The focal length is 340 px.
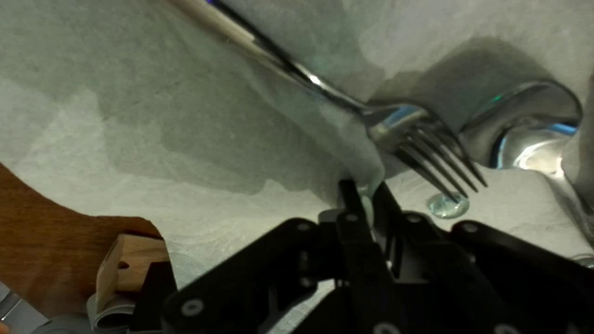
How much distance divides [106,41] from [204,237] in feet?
0.39

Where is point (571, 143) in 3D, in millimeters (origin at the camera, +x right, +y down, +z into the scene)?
(117, -11, 146)

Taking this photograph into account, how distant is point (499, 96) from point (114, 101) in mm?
150

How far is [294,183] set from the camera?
0.17 meters

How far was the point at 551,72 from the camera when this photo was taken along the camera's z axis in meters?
0.12

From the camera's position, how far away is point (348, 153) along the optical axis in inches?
6.03

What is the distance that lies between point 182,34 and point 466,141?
4.66 inches

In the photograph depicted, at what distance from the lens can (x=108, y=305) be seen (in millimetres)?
245

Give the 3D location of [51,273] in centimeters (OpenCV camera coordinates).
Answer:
(-18.1, 7.7, 24.9)

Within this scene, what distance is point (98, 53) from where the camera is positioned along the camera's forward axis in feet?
0.39

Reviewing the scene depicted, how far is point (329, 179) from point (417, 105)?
5.5cm

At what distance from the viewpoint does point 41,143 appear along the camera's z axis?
5.93 inches

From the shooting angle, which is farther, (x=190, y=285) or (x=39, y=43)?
(x=39, y=43)

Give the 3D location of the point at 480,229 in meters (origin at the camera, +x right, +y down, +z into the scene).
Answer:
(0.062, 0.021, 0.117)

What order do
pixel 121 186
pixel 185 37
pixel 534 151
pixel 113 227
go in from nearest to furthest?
1. pixel 185 37
2. pixel 534 151
3. pixel 121 186
4. pixel 113 227

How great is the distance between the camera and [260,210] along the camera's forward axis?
7.29 inches

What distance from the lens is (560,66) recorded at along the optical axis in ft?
0.41

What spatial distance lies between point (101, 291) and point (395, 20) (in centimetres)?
22.7

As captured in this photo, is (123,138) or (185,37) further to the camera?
(123,138)

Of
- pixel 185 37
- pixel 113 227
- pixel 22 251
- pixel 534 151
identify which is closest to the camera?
pixel 185 37

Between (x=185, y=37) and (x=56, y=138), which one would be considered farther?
(x=56, y=138)

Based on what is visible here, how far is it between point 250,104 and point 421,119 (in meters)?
0.07

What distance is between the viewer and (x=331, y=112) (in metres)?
0.14
